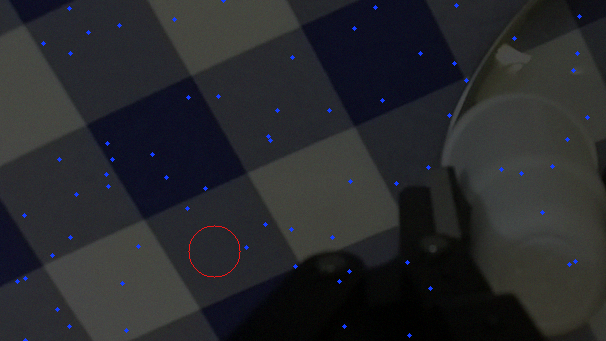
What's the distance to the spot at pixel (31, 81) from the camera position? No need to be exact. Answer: about 27 centimeters
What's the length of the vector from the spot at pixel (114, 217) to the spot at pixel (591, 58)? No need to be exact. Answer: about 19 centimeters
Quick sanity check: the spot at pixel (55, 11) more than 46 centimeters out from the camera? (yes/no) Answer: no
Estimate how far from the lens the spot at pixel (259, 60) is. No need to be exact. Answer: about 25 centimeters
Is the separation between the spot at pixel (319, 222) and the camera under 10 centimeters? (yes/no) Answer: no
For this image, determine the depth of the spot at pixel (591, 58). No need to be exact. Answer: about 23 centimeters
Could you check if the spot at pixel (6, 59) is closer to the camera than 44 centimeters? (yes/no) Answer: yes
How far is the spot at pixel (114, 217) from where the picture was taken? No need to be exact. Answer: about 28 centimeters
